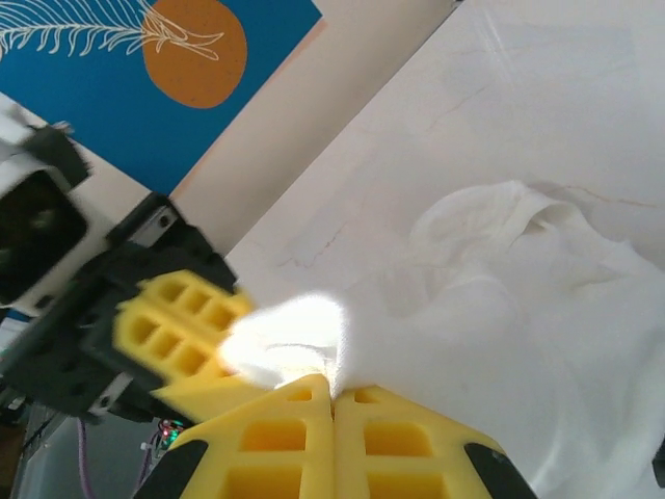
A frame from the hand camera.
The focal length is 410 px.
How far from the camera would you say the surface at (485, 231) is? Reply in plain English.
It's roughly 37.1 cm from the lens.
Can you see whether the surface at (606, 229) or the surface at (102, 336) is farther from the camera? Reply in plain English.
I think the surface at (606, 229).
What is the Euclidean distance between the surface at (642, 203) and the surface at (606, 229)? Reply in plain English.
About 3.2 cm.
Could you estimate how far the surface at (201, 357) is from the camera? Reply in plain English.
The depth is 15.3 cm.
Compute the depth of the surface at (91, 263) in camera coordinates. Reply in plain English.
It's 18.7 cm away.
